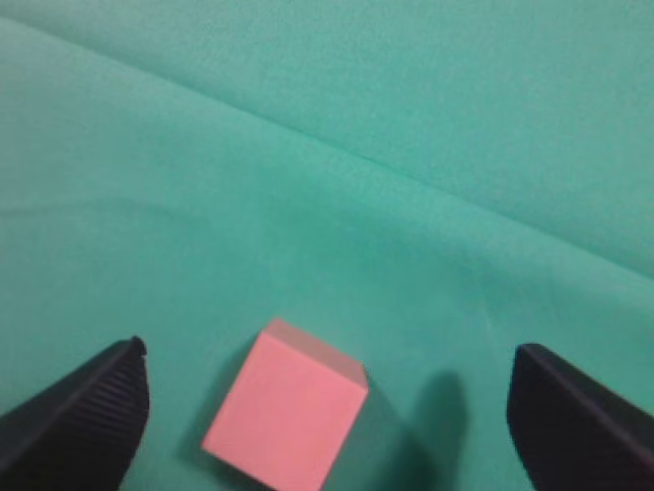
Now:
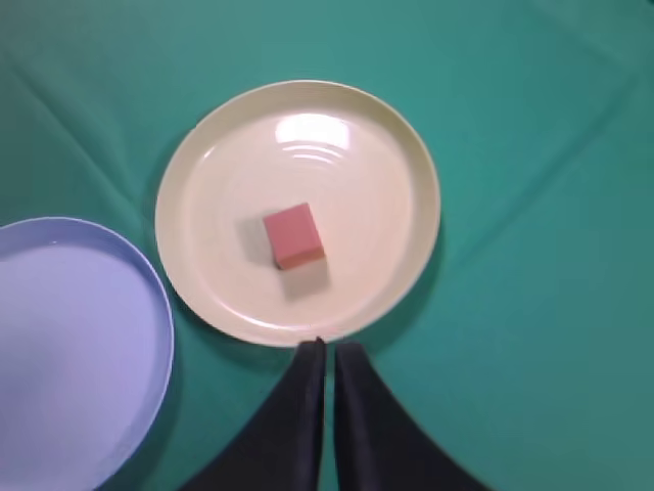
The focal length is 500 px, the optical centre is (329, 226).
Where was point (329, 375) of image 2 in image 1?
on the gripper
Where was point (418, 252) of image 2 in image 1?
out of view
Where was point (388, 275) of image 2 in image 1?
out of view
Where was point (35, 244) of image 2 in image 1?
out of view
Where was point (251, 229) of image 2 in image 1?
out of view
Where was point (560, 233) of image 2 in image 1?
out of view
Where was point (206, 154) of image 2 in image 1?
out of view
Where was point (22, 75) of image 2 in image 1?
out of view
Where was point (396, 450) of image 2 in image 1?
on the gripper
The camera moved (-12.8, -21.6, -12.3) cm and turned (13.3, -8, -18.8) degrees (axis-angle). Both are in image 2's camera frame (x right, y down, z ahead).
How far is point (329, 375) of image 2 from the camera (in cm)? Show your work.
Same point in image 1: it moves with the camera, so can't triangulate
Depth ~ 10.7 cm
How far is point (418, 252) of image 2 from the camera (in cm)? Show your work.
Same point in image 1: out of view, so can't triangulate
Depth ~ 34.3 cm
